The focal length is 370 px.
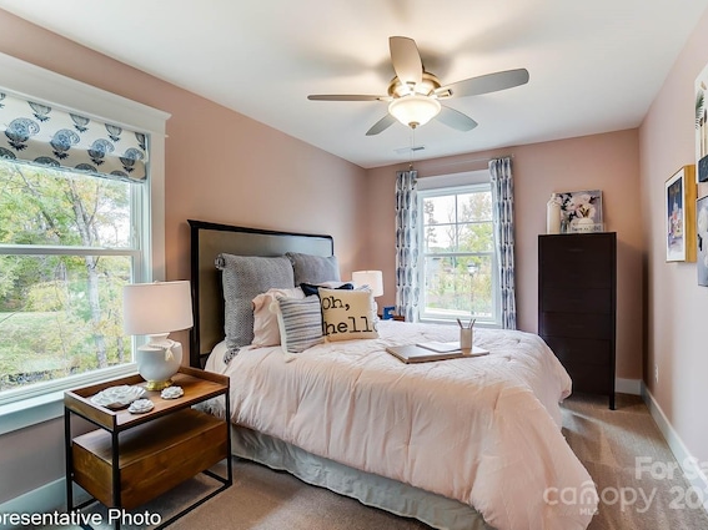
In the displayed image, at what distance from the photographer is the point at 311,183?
4012 mm

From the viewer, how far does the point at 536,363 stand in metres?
2.18

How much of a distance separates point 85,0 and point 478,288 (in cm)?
407

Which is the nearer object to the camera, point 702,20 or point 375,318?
point 702,20

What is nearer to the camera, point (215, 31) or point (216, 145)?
point (215, 31)

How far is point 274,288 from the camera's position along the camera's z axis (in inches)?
115

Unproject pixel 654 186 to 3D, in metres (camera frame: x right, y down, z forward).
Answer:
(2.47, -0.65, 2.93)

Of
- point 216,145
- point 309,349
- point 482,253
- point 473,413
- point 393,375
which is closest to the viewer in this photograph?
point 473,413

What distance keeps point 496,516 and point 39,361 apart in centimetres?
247

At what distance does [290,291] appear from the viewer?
2942 mm

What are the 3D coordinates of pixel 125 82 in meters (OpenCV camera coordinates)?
(-1.47, -1.18, 2.41)

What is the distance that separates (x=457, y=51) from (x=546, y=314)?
2.50 metres

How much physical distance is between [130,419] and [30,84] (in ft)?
5.94

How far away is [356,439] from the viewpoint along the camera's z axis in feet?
6.26

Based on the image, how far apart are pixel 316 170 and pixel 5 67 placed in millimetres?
2570

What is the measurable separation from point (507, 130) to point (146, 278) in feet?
11.1

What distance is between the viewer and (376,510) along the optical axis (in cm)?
194

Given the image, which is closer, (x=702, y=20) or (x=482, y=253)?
(x=702, y=20)

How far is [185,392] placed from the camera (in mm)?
2110

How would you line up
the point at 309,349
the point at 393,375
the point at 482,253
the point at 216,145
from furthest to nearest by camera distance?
the point at 482,253, the point at 216,145, the point at 309,349, the point at 393,375

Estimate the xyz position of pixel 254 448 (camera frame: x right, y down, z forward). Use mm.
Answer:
(-657, 1213, 2443)

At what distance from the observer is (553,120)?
10.8ft

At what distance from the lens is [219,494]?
211cm
